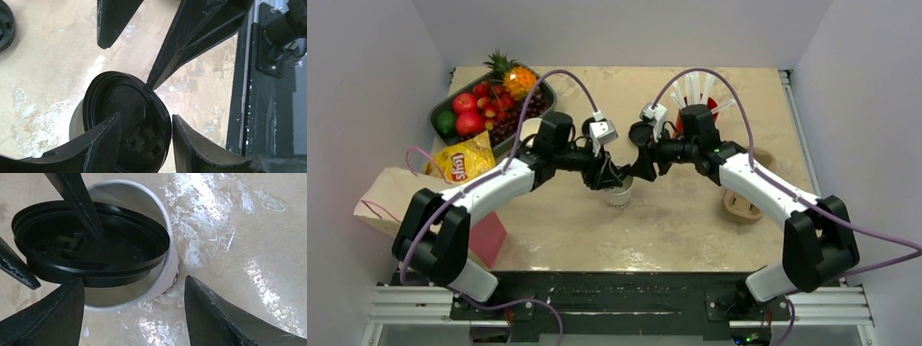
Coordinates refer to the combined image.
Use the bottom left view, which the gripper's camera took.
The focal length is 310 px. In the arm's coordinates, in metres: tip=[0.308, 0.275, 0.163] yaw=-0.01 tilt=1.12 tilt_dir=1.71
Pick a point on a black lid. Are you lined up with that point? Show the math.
Black lid: at (87, 246)
Where the gripper would land if lowered vertically: (141, 286)
Error right in the picture ≈ -0.036 m
Error up in the picture ≈ 0.026 m
Picture right, in the arm's axes = (cos(yaw), sin(yaw)) = (cos(-0.01), sin(-0.01)) = (1.000, -0.010)
Picture up, in the arm's axes = (-sin(yaw), cos(yaw)) = (0.010, 1.000)
Move = error right × picture right + error up × picture up = -0.036 × (1.000, -0.010) + 0.026 × (0.010, 1.000) = (-0.036, 0.026) m
Goal = tip + move = (0.308, 0.275) + (-0.036, 0.026) = (0.272, 0.301) m
Distance to move = √((-0.036)² + 0.026²) = 0.044 m
Lined up (within 0.02 m)? 0.044 ≥ 0.02, so no
